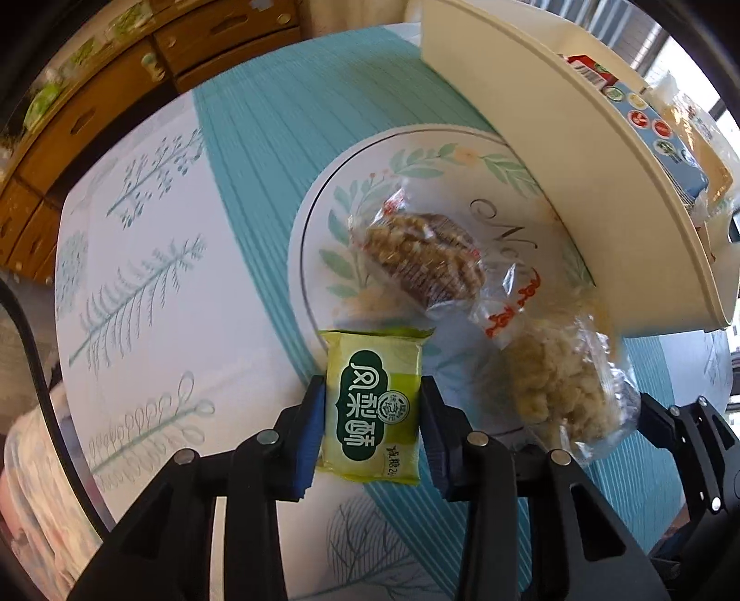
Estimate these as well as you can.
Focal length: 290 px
The distance between the lens and the spot at pixel (163, 238) is 13.5 cm.
The distance between the lens and the spot at pixel (378, 130) is 14.9 cm.
The distance between the lens and the spot at pixel (302, 319) is 12.4 cm.
The distance between the lens and the spot at pixel (438, 375) is 11.8 cm.
The distance between the lens and the spot at pixel (135, 310) is 12.5 cm.
The distance between the lens and the spot at pixel (330, 174) is 14.1 cm.
Measured from the camera, the spot at pixel (378, 272) is 12.8 cm away.
